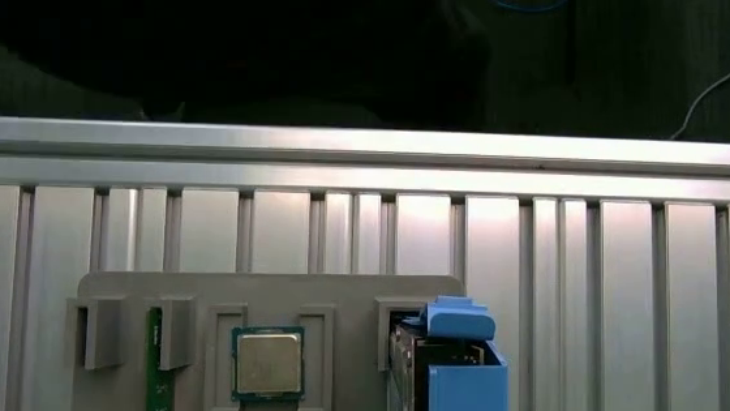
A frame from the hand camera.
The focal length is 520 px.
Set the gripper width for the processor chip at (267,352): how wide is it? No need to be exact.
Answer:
roughly 3 centimetres
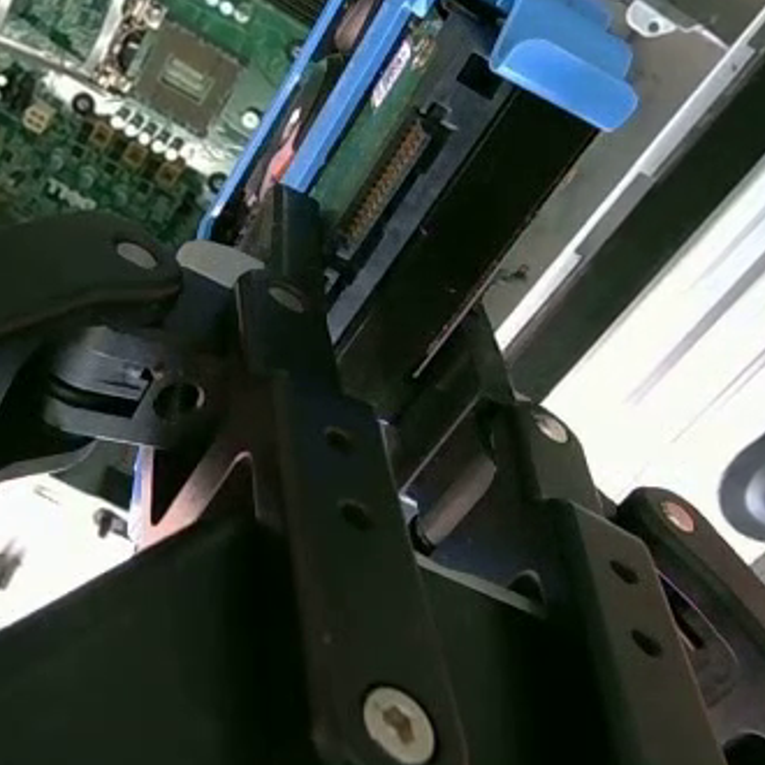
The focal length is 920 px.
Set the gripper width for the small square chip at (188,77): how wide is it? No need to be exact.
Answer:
roughly 4 centimetres
